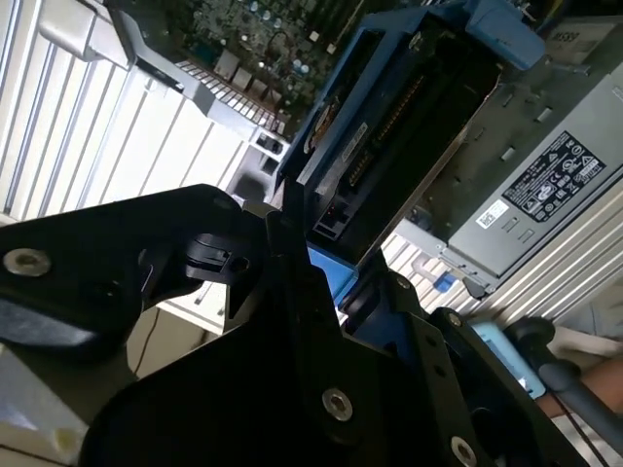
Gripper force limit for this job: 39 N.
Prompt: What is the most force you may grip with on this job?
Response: 39 N

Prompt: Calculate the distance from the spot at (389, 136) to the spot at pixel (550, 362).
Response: roughly 59 centimetres

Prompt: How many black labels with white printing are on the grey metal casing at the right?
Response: One

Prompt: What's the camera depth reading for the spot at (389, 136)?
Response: roughly 12 centimetres

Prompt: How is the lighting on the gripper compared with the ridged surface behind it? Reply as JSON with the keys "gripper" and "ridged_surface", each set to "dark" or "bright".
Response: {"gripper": "dark", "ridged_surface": "bright"}

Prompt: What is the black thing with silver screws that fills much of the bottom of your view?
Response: The robot's gripper

